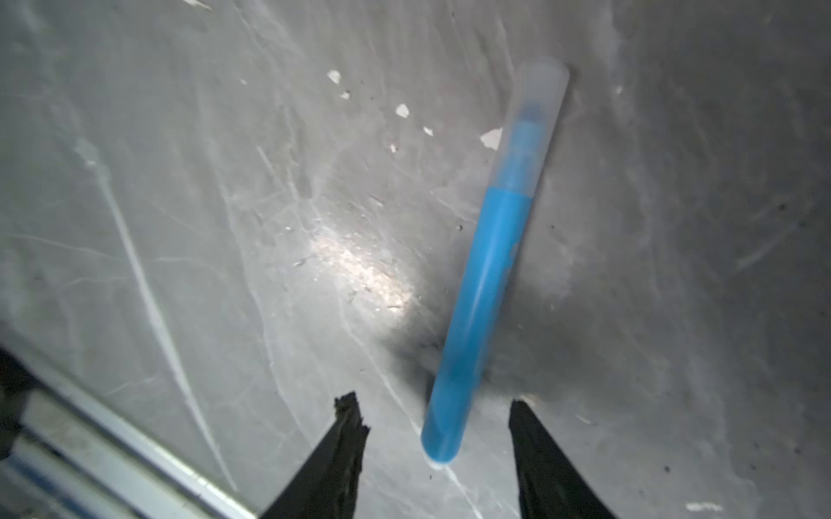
the blue pen est. width:
1.5cm
